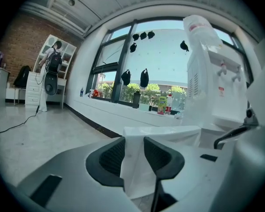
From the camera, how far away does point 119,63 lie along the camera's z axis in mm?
1008

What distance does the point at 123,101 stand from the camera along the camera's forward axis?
40.90 inches

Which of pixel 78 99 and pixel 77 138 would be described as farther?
pixel 78 99

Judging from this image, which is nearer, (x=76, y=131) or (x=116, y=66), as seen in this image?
(x=76, y=131)

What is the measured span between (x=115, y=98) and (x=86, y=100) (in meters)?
0.498

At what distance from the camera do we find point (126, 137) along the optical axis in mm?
99

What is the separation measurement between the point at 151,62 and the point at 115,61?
2.238 ft

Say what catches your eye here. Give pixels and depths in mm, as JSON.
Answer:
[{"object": "white panel", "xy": [161, 135], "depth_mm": 106}]

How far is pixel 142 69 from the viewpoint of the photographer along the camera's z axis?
0.935m

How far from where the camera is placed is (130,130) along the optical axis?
0.112m

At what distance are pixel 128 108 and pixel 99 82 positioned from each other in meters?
1.165

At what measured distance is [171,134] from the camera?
0.110 meters

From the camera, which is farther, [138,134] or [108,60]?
[108,60]

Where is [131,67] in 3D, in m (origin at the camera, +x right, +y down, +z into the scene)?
(-0.028, -0.639, 1.018)

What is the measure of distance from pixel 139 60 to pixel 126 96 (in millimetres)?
639

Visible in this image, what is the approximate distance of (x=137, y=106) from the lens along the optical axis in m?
0.777

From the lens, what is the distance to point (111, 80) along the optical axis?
1196 mm

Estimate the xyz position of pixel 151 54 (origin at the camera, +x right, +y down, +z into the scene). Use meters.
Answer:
(0.306, -0.829, 0.873)
